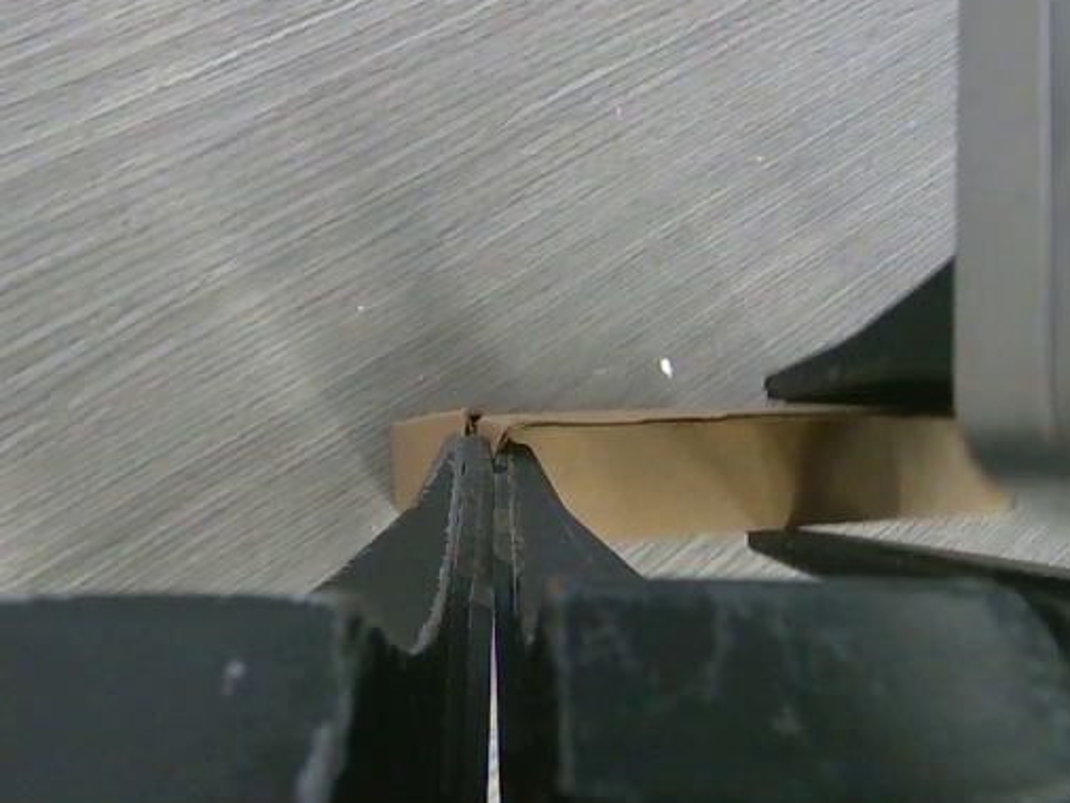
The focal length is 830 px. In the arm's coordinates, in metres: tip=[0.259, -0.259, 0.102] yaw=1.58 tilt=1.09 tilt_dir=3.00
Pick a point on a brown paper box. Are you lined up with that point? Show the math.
Brown paper box: pixel (641, 474)
Where the gripper would land if lowered straight down: (405, 484)
Offset right in the image ~ 0.032 m
Offset up in the image ~ -0.001 m
Image right, in the arm's axes = (cos(yaw), sin(yaw)) = (cos(1.58), sin(1.58)) = (-0.009, 1.000)
Image up, in the arm's axes = (-sin(yaw), cos(yaw)) = (-1.000, -0.009)
Move = offset right * image right + offset up * image up = 0.032 * (-0.009, 1.000) + (-0.001) * (-1.000, -0.009) = (0.001, 0.032) m
New position = tip + move = (0.259, -0.259) + (0.001, 0.032) = (0.260, -0.227) m
Length of the move = sqrt(0.001**2 + 0.032**2) = 0.032 m
Lined up (within 0.02 m)? 0.032 >= 0.02, so no
